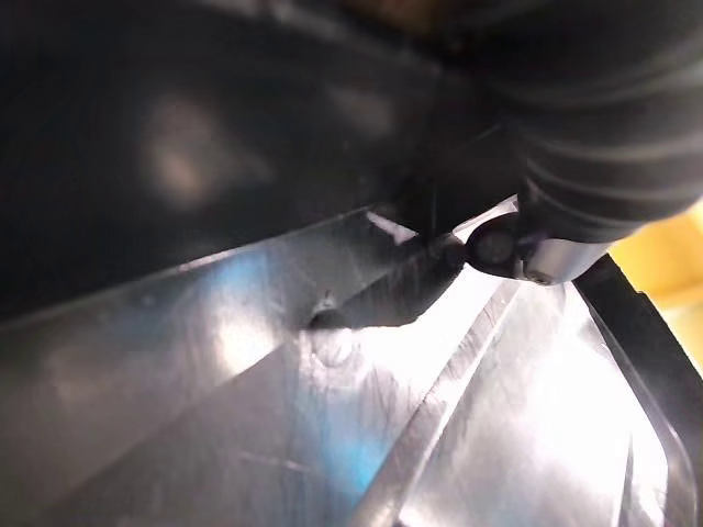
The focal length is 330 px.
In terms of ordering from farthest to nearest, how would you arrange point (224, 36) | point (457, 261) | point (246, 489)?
point (457, 261) > point (246, 489) > point (224, 36)

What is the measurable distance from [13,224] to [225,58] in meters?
0.035

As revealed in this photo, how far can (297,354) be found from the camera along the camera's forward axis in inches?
2.87

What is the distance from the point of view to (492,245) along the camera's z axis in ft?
0.313

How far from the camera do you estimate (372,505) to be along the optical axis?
80 mm

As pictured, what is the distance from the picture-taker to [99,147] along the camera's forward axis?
41 mm

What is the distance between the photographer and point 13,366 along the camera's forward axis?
46 mm

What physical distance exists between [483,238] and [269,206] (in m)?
0.062

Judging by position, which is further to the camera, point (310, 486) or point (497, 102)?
point (310, 486)

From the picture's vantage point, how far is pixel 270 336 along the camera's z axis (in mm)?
70

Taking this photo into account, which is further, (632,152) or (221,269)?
(221,269)

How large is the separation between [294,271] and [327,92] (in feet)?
0.132

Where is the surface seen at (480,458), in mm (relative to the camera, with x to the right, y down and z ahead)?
(35, 54, 99)

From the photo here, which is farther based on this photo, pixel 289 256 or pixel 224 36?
pixel 289 256

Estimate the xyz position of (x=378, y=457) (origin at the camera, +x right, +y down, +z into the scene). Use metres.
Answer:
(0.004, 0.044, 0.081)

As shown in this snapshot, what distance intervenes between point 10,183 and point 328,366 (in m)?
0.061

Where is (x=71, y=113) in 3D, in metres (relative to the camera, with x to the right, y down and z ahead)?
(-0.032, -0.018, 0.036)

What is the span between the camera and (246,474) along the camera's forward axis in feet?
0.202

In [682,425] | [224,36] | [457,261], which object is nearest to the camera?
[224,36]

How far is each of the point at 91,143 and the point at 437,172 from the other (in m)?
0.066

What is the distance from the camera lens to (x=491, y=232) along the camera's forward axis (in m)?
0.095

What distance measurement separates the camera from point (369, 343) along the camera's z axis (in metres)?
0.084
